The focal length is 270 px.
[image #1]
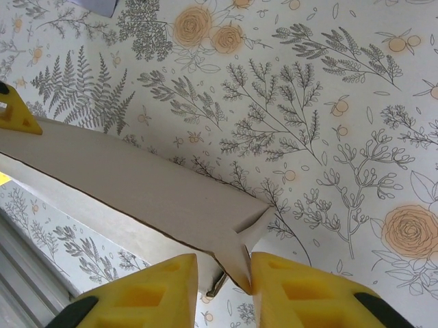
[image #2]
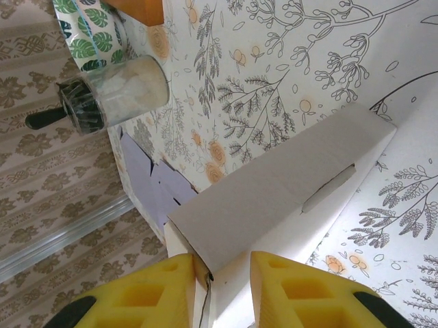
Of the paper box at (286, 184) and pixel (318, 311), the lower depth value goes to pixel (318, 311).
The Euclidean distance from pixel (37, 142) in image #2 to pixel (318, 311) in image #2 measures 27 in.
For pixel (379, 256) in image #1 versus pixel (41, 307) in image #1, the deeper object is pixel (41, 307) in image #1.
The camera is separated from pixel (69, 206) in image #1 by 5 in.
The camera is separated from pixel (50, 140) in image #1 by 7 in.
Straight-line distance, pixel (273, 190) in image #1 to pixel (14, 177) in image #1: 7 in.
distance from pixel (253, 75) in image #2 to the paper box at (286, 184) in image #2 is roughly 5 in
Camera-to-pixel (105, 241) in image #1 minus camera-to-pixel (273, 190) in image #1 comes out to 2 in.
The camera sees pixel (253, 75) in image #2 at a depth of 8 in.
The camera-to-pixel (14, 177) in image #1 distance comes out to 6 in.
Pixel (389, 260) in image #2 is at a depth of 7 in.
